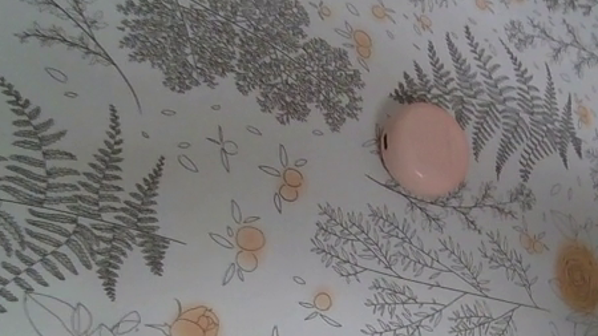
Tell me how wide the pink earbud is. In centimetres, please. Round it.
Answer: Around 5 centimetres across.
